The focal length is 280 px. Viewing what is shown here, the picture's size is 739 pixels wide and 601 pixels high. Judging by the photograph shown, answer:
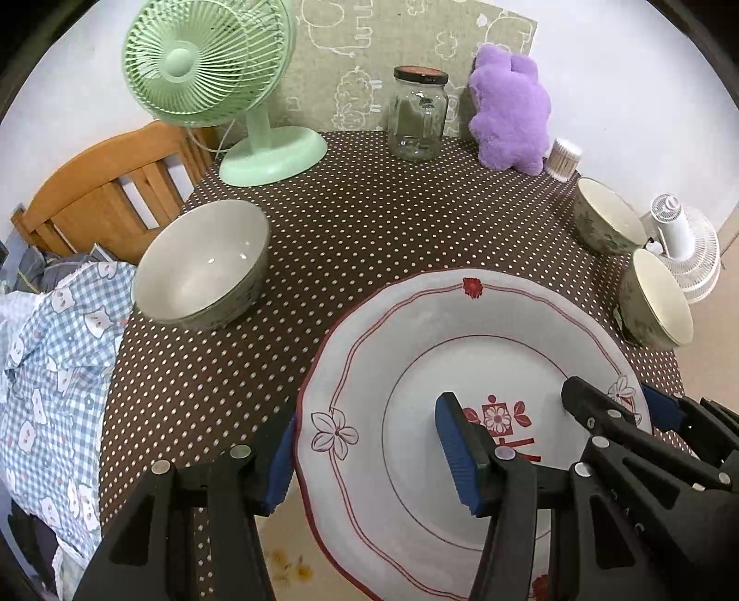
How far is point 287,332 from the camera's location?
23.1cm

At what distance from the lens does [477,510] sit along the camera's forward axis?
0.194ft

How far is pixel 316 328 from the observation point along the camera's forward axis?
0.233 meters

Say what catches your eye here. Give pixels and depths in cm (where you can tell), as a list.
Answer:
- empty glass jar (418, 116)
- wooden chair (106, 185)
- large white plate (416, 324): 13.7 cm
- round table (370, 222): 29.5 cm
- purple plush toy (508, 111): 29.1 cm
- mint green desk fan (208, 65)

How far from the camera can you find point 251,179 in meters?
0.330

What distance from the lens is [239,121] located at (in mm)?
364

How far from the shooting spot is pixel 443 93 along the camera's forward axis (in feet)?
0.889

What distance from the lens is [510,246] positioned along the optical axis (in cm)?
28.7

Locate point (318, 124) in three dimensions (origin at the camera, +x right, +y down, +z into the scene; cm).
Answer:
(-9.7, -35.1, 40.9)

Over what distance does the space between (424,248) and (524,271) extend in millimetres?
112

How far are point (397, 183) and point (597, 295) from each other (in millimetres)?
289

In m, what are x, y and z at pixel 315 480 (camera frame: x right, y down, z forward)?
(-0.019, 0.053, 0.083)

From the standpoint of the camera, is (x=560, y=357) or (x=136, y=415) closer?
(x=560, y=357)

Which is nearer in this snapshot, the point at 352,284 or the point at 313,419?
the point at 313,419

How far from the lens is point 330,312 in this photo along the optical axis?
9.48 inches

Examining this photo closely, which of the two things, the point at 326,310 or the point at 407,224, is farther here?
the point at 407,224

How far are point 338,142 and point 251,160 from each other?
14.3cm

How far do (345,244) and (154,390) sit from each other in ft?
0.778
